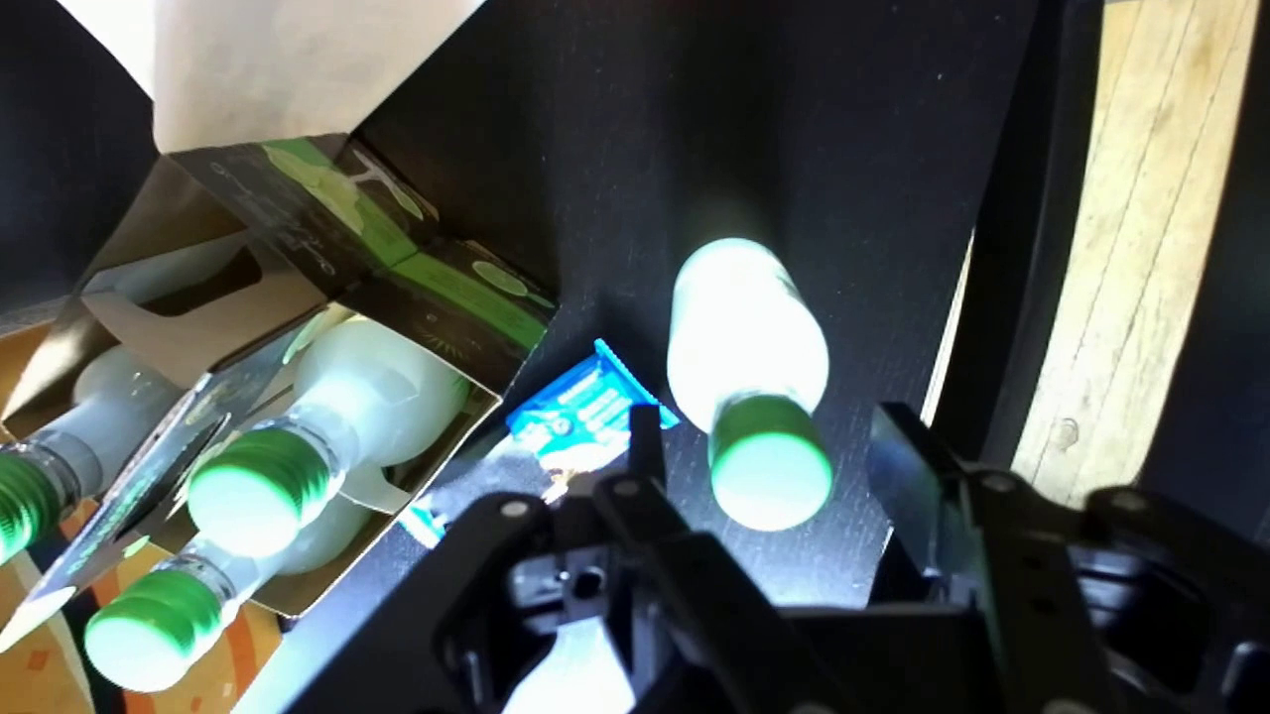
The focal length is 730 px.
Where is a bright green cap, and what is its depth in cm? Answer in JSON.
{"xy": [147, 633], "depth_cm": 17.8}
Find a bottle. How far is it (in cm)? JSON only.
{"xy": [747, 355], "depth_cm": 20.4}
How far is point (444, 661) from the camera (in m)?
0.086
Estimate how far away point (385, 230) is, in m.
0.258
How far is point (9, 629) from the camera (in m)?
0.183
